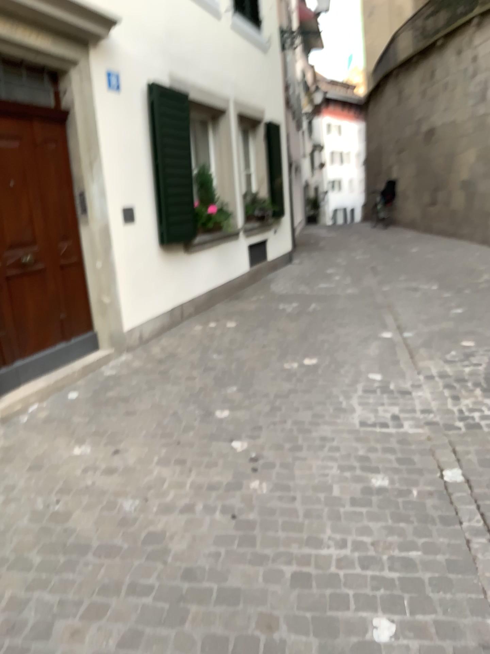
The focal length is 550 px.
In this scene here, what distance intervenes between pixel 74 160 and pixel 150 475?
2.75 m

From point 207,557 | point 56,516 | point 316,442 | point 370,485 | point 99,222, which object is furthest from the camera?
point 99,222

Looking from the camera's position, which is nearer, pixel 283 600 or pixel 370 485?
pixel 283 600

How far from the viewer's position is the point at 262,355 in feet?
15.7

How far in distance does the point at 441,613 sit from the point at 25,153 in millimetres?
3811

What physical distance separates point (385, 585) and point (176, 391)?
2.30 meters

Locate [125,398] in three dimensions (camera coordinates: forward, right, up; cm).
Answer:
(393, -87, -52)

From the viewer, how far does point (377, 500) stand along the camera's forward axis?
2.58 metres

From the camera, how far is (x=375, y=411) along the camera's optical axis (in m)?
3.56

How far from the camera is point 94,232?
4.60 m

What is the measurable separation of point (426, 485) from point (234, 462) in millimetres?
989

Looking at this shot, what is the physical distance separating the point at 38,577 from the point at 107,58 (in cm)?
410

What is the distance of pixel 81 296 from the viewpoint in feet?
15.2

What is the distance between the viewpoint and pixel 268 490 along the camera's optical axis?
270 cm

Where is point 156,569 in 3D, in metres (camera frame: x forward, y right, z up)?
(2.17, -0.36, -0.97)

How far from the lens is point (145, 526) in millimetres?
2445

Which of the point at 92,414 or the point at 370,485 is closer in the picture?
the point at 370,485

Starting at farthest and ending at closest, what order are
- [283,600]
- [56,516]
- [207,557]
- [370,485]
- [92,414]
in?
[92,414] > [370,485] > [56,516] > [207,557] > [283,600]

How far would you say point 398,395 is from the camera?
12.4 ft

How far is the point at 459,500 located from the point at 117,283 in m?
3.39

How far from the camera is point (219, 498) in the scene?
265cm

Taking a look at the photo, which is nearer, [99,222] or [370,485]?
[370,485]

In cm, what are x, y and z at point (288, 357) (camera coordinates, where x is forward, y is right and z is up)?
(470, 36, -28)
